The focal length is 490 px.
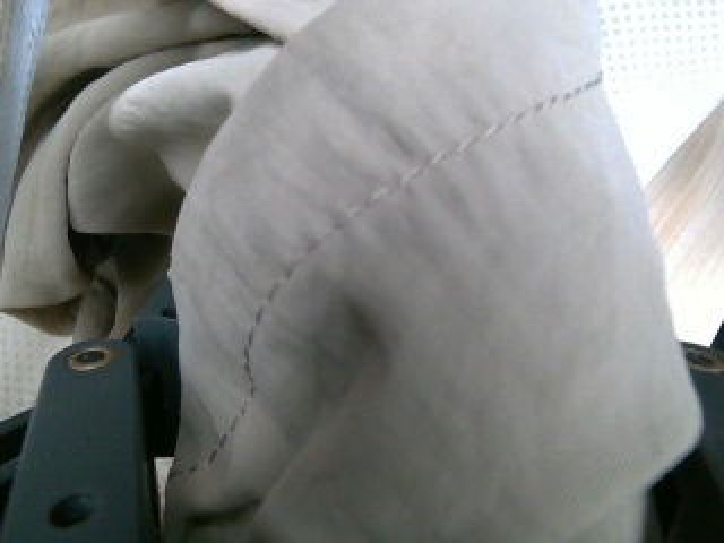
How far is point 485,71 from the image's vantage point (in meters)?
0.06

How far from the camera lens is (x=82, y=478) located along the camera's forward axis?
52 millimetres

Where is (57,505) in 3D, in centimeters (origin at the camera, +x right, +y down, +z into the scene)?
(-3.2, 2.4, 4.9)

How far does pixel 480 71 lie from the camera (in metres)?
0.06

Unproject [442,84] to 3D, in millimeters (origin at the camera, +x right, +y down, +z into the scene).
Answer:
(9, -21, 55)

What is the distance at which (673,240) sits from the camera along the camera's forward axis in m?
0.23

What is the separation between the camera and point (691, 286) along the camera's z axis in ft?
0.77

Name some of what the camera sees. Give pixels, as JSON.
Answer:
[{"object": "beige cotton garment", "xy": [444, 295]}]

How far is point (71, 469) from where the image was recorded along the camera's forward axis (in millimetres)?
53

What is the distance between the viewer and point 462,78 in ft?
0.18

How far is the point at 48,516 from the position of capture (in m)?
0.05
